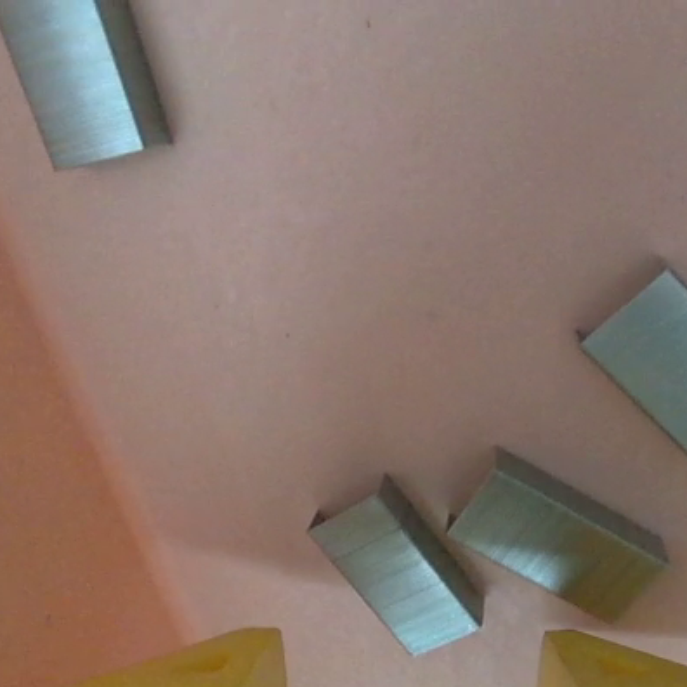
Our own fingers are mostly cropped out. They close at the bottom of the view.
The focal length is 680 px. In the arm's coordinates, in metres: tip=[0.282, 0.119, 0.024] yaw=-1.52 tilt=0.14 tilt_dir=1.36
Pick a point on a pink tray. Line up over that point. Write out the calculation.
Pink tray: at (424, 209)
Spot straight below the gripper: (417, 633)
Gap right in the picture: about 0.000 m
Gap up in the picture: about 0.058 m
Picture right, in the arm's axes = (cos(yaw), sin(yaw)) = (cos(-1.52), sin(-1.52)) = (0.051, -0.999)
Picture up, in the arm's axes = (-sin(yaw), cos(yaw)) = (0.999, 0.051)
Move = gap right * picture right + gap up * picture up = 0.000 * (0.051, -0.999) + 0.058 * (0.999, 0.051) = (0.058, 0.003) m
Target = tip + move = (0.282, 0.119) + (0.058, 0.003) = (0.340, 0.122) m
Distance to move = sqrt(0.058^2 + 0.003^2) = 0.058 m
Lined up before the move (within 0.02 m)? 0.058 >= 0.02, so no
